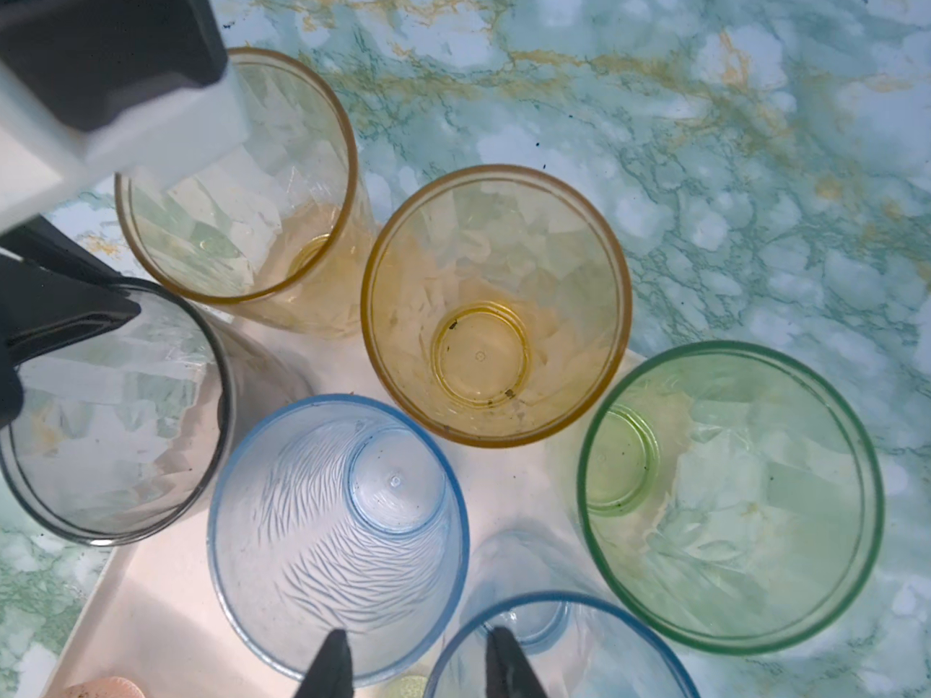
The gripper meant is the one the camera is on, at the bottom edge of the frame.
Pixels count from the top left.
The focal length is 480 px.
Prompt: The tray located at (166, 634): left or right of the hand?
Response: left

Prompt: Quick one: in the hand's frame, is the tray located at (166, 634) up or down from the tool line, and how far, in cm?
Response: 17.4 down

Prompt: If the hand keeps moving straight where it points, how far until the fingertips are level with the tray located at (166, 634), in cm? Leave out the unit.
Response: 13.7

